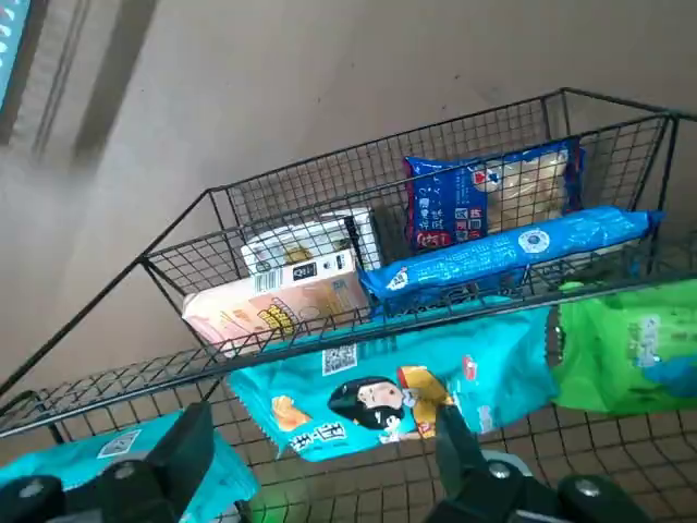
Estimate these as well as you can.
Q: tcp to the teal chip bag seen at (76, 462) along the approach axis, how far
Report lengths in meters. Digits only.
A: 0.034
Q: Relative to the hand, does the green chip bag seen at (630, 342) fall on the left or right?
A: right
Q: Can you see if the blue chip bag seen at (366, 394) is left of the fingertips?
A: No.
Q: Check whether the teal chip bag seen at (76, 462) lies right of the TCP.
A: No.
